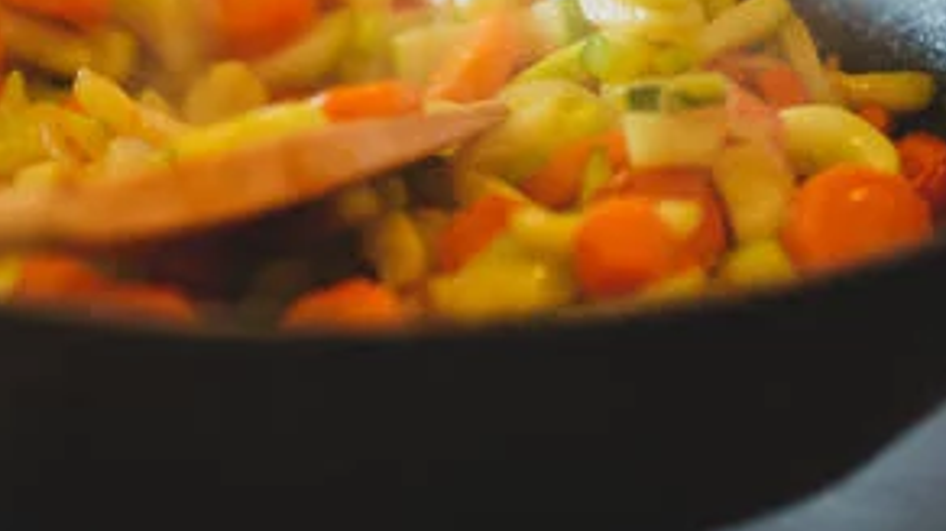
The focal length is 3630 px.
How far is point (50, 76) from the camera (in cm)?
70.5
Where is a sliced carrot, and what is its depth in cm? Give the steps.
Pixel: (853, 218)
Endpoints: (785, 231), (924, 202)
Apparent size = √((924 − 785)² + (231 − 202)²) = 142 px
Real size ≈ 2.4 cm
Distance = focal length × real size / apparent size = 3630 × 2.4 / 142 = 61.4 cm
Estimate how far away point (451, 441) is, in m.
0.514
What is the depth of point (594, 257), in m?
0.591
